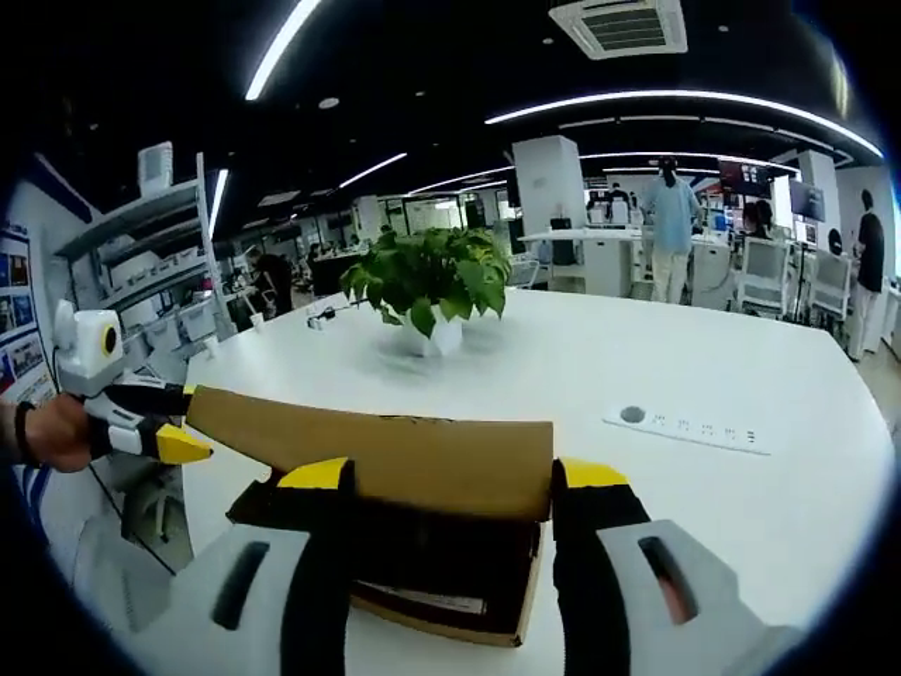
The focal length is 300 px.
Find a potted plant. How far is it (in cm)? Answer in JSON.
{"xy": [427, 278], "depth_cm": 57.1}
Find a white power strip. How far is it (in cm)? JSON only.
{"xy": [670, 426], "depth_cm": 33.0}
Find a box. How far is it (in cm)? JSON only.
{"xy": [455, 492], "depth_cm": 9.7}
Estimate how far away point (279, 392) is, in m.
0.635
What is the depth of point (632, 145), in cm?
411.4
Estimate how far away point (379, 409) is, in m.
0.521
